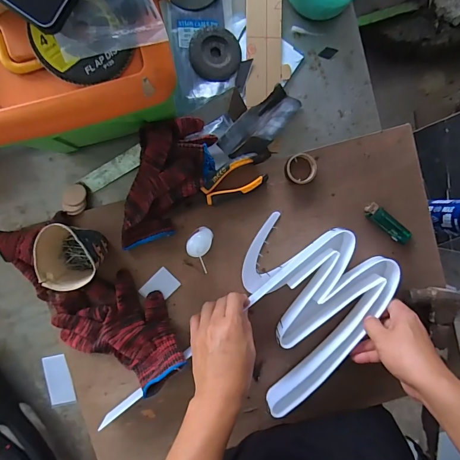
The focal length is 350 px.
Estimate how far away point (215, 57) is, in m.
0.501
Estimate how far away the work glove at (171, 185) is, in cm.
48.2
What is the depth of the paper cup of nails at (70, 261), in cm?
46.3
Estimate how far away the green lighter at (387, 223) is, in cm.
52.9
